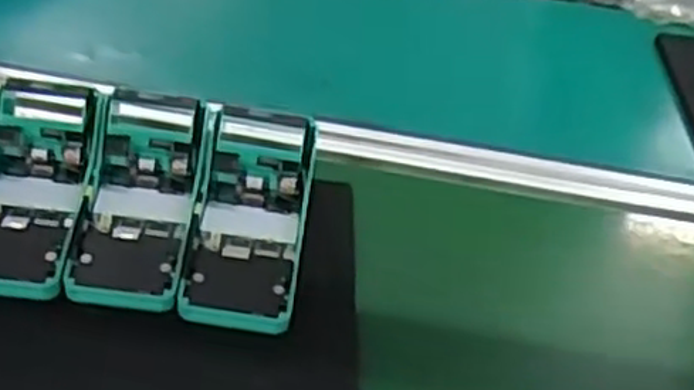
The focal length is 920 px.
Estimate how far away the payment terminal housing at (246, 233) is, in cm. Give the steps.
Edge pixels: (264, 110), (228, 329)
Real span ~ 15.4 cm
Span in the image = sqrt((264 - 228)**2 + (329 - 110)**2) = 222 px
Depth = focal length * real span / span in the image = 920 * 15.4 / 222 = 63.8 cm
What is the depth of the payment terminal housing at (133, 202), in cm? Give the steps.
Edge pixels: (162, 95), (118, 309)
Real span ~ 15.5 cm
Span in the image = sqrt((162 - 118)**2 + (309 - 95)**2) = 218 px
Depth = focal length * real span / span in the image = 920 * 15.5 / 218 = 65.4 cm
